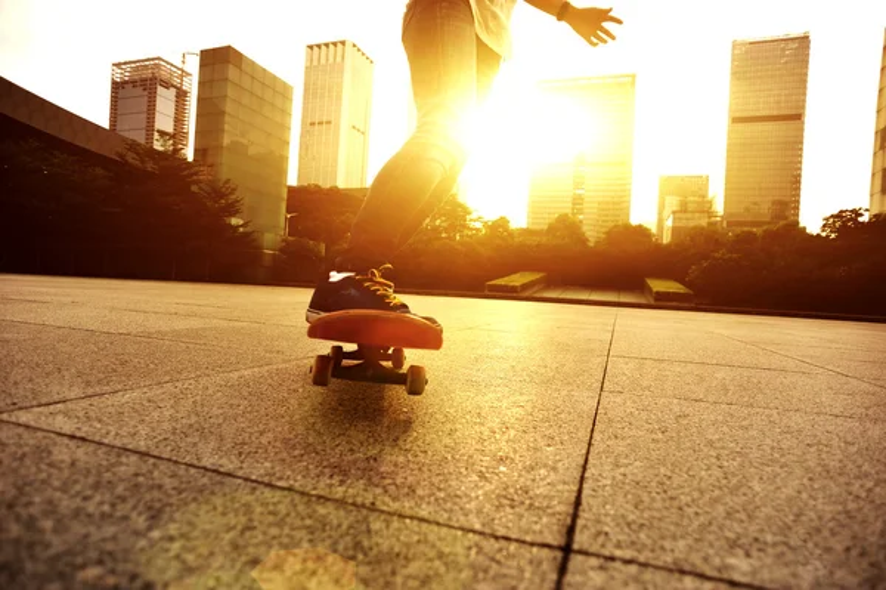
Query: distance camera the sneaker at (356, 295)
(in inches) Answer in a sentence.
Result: From where the picture was taken, the sneaker at (356, 295) is about 38.0 inches away.
